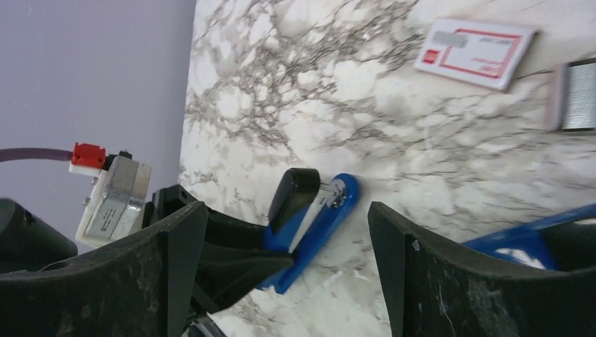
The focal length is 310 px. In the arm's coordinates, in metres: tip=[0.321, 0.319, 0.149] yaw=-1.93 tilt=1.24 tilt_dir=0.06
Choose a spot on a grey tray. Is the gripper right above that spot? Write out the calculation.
Grey tray: pixel (573, 95)
Going straight down, the gripper lands at: (426, 212)
Offset right in the picture ≈ 0.095 m
Offset up in the picture ≈ 0.061 m
Picture right, in the arm's axes = (cos(yaw), sin(yaw)) = (cos(-1.93), sin(-1.93)) = (-0.352, -0.936)
Picture up, in the arm's axes = (-sin(yaw), cos(yaw)) = (0.936, -0.352)
Move = offset right × picture right + offset up × picture up = 0.095 × (-0.352, -0.936) + 0.061 × (0.936, -0.352) = (0.024, -0.110) m
Goal = tip + move = (0.321, 0.319) + (0.024, -0.110) = (0.345, 0.209) m
Length of the move = √(0.024² + (-0.110)²) = 0.113 m
Lined up (within 0.02 m)? 0.113 ≥ 0.02, so no
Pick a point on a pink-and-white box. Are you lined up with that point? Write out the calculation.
Pink-and-white box: pixel (478, 53)
Going straight down, the gripper lands at: (426, 212)
Offset right in the picture ≈ 0.053 m
Offset up in the picture ≈ 0.104 m
Picture right, in the arm's axes = (cos(yaw), sin(yaw)) = (cos(-1.93), sin(-1.93)) = (-0.352, -0.936)
Picture up, in the arm's axes = (-sin(yaw), cos(yaw)) = (0.936, -0.352)
Move = offset right × picture right + offset up × picture up = 0.053 × (-0.352, -0.936) + 0.104 × (0.936, -0.352) = (0.079, -0.086) m
Goal = tip + move = (0.321, 0.319) + (0.079, -0.086) = (0.400, 0.233) m
Length of the move = √(0.079² + (-0.086)²) = 0.117 m
Lined up (within 0.02 m)? 0.117 ≥ 0.02, so no
